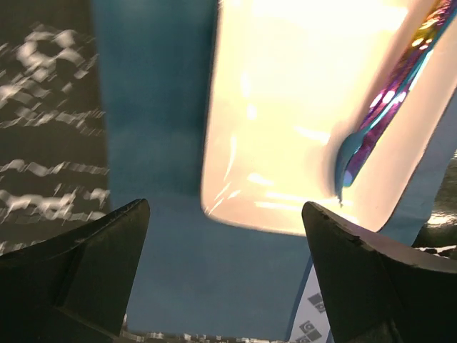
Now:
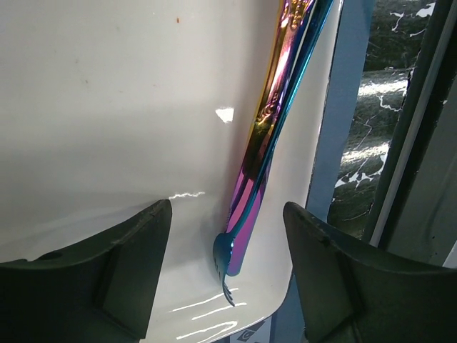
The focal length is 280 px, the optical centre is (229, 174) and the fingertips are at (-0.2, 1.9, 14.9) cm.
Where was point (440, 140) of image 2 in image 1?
out of view
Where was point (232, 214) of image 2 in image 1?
[369, 115]
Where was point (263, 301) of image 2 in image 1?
[369, 218]
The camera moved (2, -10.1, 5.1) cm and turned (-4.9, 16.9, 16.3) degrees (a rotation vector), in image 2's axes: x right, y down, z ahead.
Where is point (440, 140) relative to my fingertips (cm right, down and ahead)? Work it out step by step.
In image 1: out of view, so can't triangulate
Estimated depth ≈ 23.6 cm
Right of the camera ≈ 18.1 cm
Down from the camera ≈ -2.9 cm
From the fingertips = (right, down, depth) − fingertips = (18.1, -2.9, 23.6) − (-0.2, 1.9, 14.9) = (18.3, -4.8, 8.7) cm
Between the fingers? no
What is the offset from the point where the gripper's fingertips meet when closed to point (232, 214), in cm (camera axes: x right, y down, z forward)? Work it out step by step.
In image 1: (369, 115)
Lens distortion: small
Corrected for the turn = (369, 115) rotated by (4.9, -16.9, -16.3) degrees = (257, 72)
Shift in y = 72 − 214 = -142 px
Pixels from centre = 72 − 174 = -102 px
Depth = (focal length × move down − pixels from centre × move ahead) / shift = (280 × (-10.1) − (-102) × 5.1) / (-142) = (-2828 − (-520.2)) / (-142) = -2307.8 / (-142) = 16.3 cm
Right of the camera = (x − centre x) × depth / focal length = (232 − 229) × 16.3 / 280 = 0.2 cm
Down from the camera = (y − centre y) × depth / focal length = (214 − 174) × 16.3 / 280 = 2.3 cm
From the fingertips = (right, down, depth) − fingertips = (0.2, 2.3, 16.3) − (-0.2, 1.9, 14.9) = (0.4, 0.4, 1.4) cm
Between the fingers? maybe
